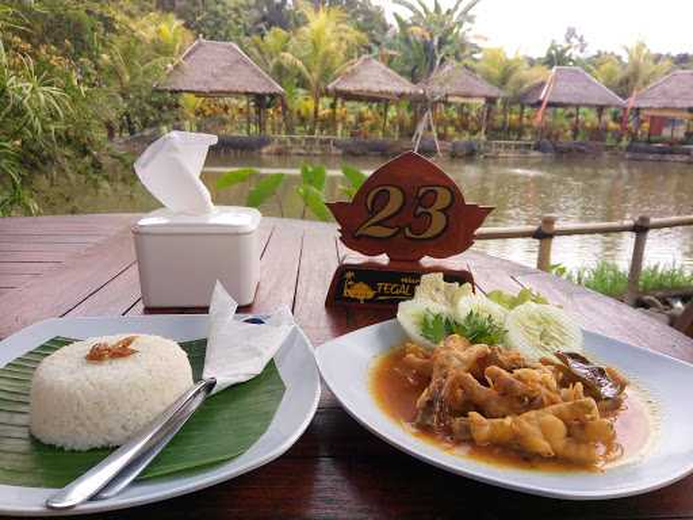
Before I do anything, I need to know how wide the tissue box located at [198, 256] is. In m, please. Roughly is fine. 0.10 meters
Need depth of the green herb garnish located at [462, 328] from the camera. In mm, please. 591 millimeters
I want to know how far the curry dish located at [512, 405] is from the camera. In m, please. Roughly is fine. 0.48 meters
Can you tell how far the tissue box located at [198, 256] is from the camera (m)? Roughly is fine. 0.68 meters
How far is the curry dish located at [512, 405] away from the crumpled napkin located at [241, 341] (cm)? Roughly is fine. 19 centimeters
